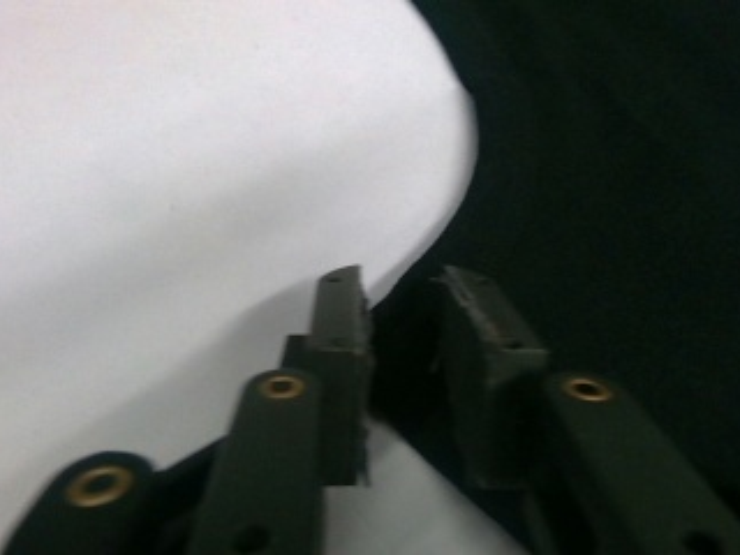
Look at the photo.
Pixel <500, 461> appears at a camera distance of 2.9 inches.
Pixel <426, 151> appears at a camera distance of 5.5 inches.
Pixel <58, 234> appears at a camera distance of 4.6 inches.
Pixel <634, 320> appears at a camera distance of 4.8 inches.
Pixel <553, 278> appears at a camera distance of 4.9 inches.
